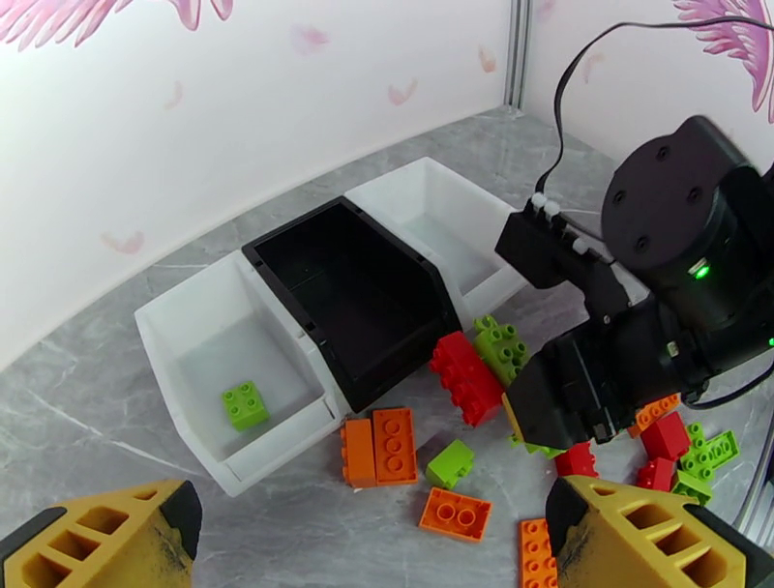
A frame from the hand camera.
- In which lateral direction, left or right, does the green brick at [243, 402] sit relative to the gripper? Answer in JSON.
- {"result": "left"}
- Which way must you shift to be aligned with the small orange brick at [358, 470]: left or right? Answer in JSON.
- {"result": "left"}
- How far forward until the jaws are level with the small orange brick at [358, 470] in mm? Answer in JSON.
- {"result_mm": 137}
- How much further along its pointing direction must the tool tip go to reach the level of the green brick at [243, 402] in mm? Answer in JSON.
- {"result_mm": 199}
